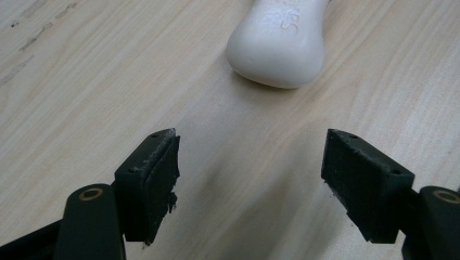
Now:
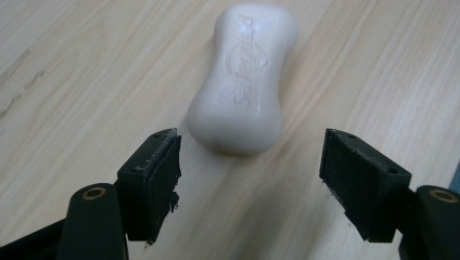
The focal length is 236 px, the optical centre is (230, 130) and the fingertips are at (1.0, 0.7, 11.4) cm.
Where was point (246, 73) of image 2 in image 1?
[294, 2]
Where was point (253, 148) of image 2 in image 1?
[293, 81]
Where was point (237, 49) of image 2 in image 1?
out of view
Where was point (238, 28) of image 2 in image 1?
out of view
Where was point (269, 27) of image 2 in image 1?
out of view
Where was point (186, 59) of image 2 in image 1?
out of view
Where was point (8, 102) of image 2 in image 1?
[38, 30]
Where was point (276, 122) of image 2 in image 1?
[319, 55]
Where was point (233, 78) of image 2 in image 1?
[281, 5]
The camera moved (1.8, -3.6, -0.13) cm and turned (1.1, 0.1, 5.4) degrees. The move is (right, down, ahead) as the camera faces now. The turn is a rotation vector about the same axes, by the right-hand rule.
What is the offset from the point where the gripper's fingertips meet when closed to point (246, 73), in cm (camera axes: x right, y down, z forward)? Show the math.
Same point in image 1: (294, 2)
Lens distortion: small
With the camera's turn undone = (294, 2) rotated by (-1.1, -0.1, -5.4) degrees = (281, 3)
Shift in y = 3 − 73 = -70 px
Pixels from centre = 3 − 130 = -127 px
Depth = (focal length × move down − pixels from centre × move ahead) ÷ shift = (236 × (-3.6) − (-127) × (-0.13)) ÷ (-70) = (-849.6 − 16.51) ÷ (-70) = -866.11 ÷ (-70) = 12.4 cm
Right of the camera = (x − centre x) × depth ÷ focal length = (246 − 230) × 12.4 ÷ 236 = 0.8 cm
Down from the camera = (y − centre y) × depth ÷ focal length = (73 − 130) × 12.4 ÷ 236 = -3.0 cm
Offset = (right, down, depth) − fingertips = (0.8, -3.0, 12.4) − (1.0, 0.7, 11.4) = (-0.2, -3.7, 1.0) cm
Would closing now pinch that exact spot? no
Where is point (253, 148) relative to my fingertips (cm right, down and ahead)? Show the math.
Same point in image 1: (293, 81)
Lens distortion: small
With the camera's turn undone = (293, 81) rotated by (-1.1, -0.1, -5.4) degrees = (288, 80)
Shift in y = 80 − 148 = -68 px
Pixels from centre = 80 − 130 = -50 px
Depth = (focal length × move down − pixels from centre × move ahead) ÷ shift = (236 × (-3.6) − (-50) × (-0.13)) ÷ (-68) = (-849.6 − 6.5) ÷ (-68) = -856.1 ÷ (-68) = 12.6 cm
Right of the camera = (x − centre x) × depth ÷ focal length = (253 − 230) × 12.6 ÷ 236 = 1.2 cm
Down from the camera = (y − centre y) × depth ÷ focal length = (148 − 130) × 12.6 ÷ 236 = 1.0 cm
Offset = (right, down, depth) − fingertips = (1.2, 1.0, 12.6) − (1.0, 0.7, 11.4) = (0.2, 0.3, 1.2) cm
Would closing now pinch that exact spot? maybe
